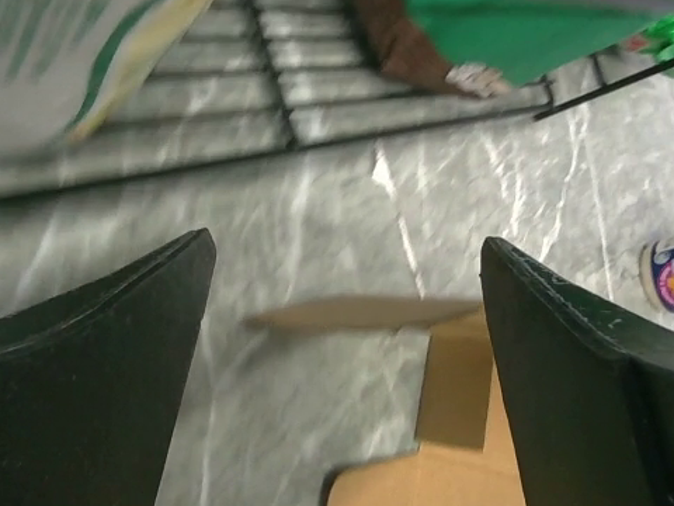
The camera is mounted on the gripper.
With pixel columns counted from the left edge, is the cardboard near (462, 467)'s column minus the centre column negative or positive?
positive
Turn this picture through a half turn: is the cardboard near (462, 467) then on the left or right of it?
left
